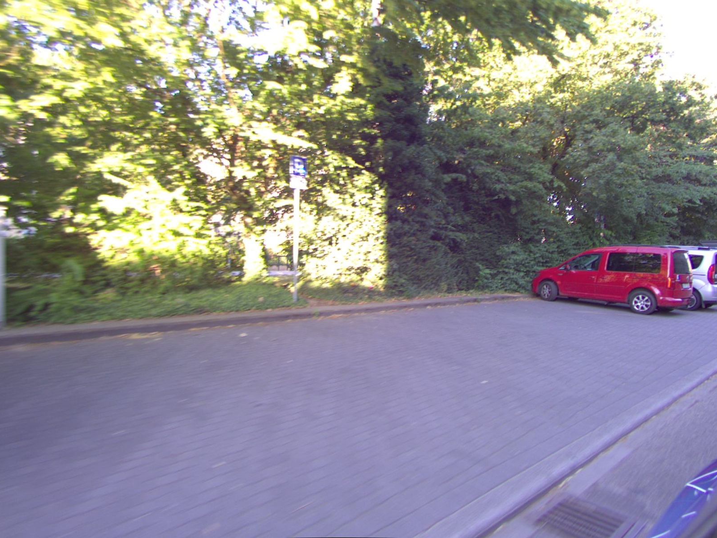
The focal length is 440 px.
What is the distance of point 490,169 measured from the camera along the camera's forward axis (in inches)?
558

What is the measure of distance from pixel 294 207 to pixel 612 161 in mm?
9967

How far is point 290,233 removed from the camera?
1328 centimetres

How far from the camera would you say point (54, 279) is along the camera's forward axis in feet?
25.9

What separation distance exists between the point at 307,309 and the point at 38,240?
5.02 metres

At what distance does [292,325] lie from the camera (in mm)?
7957

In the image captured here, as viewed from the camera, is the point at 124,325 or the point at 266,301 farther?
the point at 266,301

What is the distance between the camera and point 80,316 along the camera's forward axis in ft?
22.8

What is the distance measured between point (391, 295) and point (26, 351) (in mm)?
8142

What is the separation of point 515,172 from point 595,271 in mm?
4021

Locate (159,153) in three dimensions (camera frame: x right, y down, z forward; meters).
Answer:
(-4.03, -2.25, 8.84)

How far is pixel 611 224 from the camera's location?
72.3 feet

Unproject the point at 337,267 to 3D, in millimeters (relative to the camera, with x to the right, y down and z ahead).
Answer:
(-557, -40, 11652)

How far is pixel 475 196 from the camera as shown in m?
14.6

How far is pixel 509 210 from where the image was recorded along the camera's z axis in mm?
16650

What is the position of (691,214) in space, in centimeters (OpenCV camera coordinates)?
(2000, -313, 2744)

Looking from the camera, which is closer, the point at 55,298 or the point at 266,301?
the point at 55,298

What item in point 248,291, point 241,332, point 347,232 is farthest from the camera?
point 347,232

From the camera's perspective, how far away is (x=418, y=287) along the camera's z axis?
1271cm

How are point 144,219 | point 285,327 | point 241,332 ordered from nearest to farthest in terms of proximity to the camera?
1. point 241,332
2. point 285,327
3. point 144,219

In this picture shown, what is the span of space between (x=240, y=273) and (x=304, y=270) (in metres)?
1.72

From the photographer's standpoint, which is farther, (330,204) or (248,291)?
(330,204)

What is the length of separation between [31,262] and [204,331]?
3.48 meters
